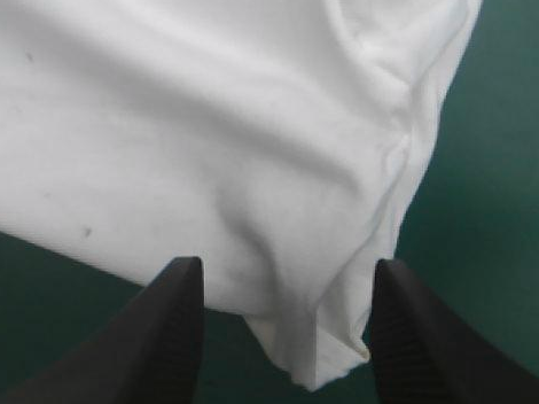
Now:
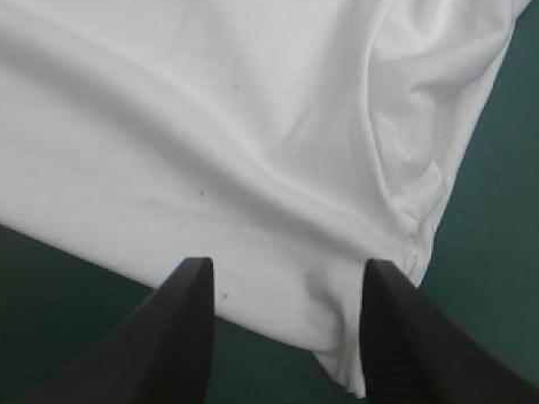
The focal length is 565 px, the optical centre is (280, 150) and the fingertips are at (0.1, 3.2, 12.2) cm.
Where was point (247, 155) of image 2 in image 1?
out of view
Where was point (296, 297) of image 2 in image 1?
[204, 229]
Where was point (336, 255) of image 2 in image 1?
[262, 156]
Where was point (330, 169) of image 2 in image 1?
out of view
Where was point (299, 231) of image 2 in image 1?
[198, 116]
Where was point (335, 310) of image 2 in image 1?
[263, 251]
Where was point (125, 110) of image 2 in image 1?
out of view
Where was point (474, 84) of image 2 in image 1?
out of view
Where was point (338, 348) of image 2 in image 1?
[271, 313]
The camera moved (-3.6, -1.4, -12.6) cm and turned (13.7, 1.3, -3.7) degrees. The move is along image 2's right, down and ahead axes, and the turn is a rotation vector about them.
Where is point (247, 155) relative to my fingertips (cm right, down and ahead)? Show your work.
Same point in image 1: out of view, so can't triangulate
Depth ≈ 28.7 cm
Right of the camera = (x - centre x) × depth / focal length = (247 - 280) × 28.7 / 565 = -1.7 cm
Down from the camera = (y - centre y) × depth / focal length = (155 - 150) × 28.7 / 565 = 0.3 cm
From the fingertips = (right, down, depth) - fingertips = (-1.7, 0.3, 28.7) - (0.1, 3.2, 12.2) = (-1.8, -2.9, 16.5) cm
Between the fingers? no
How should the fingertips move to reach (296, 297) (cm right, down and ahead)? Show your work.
Same point in image 1: (204, 229)
Lens distortion: small
Corrected for the turn = (204, 229) rotated by (-13.7, -1.3, 3.7) degrees = (176, 369)
Shift in x = 176 - 296 = -120 px
Pixels from centre = 176 - 280 = -104 px
Depth = (focal length × move right - pixels from centre × move ahead) / shift = (565 × (-3.6) - (-104) × (-12.6)) / (-120) = (-2034 - 1310.4) / (-120) = -3344.4 / (-120) = 27.9 cm
Right of the camera = (x - centre x) × depth / focal length = (296 - 280) × 27.9 / 565 = 0.8 cm
Down from the camera = (y - centre y) × depth / focal length = (297 - 150) × 27.9 / 565 = 7.3 cm
From the fingertips = (right, down, depth) - fingertips = (0.8, 7.3, 27.9) - (0.1, 3.2, 12.2) = (0.7, 4.1, 15.7) cm
Between the fingers? no
